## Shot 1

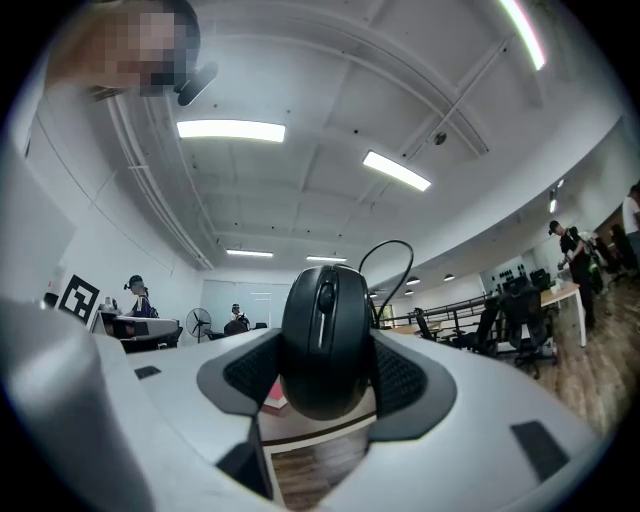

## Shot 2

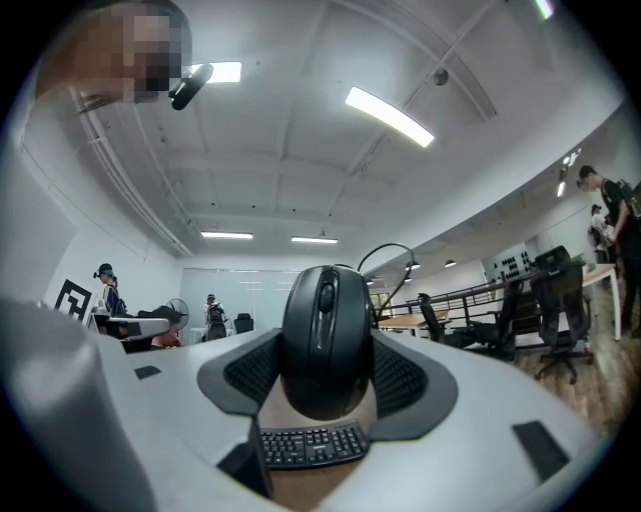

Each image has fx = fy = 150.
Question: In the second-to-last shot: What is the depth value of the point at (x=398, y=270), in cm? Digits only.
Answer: 384

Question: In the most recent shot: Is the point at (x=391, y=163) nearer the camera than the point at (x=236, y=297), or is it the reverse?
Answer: point at (x=391, y=163)

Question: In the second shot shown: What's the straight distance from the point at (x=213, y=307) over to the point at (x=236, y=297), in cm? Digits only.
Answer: 130

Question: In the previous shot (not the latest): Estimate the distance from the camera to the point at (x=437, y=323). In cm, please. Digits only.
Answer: 249

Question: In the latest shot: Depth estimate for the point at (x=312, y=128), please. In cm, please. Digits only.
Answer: 199

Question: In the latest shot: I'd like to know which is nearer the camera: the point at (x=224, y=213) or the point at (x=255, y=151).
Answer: point at (x=255, y=151)

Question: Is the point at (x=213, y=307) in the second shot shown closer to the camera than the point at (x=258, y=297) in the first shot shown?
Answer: Yes.

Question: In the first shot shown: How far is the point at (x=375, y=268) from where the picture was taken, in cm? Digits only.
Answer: 478

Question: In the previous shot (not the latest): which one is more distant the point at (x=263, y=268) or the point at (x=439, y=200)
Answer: point at (x=263, y=268)

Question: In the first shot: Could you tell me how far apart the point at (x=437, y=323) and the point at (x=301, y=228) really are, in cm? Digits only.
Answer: 415

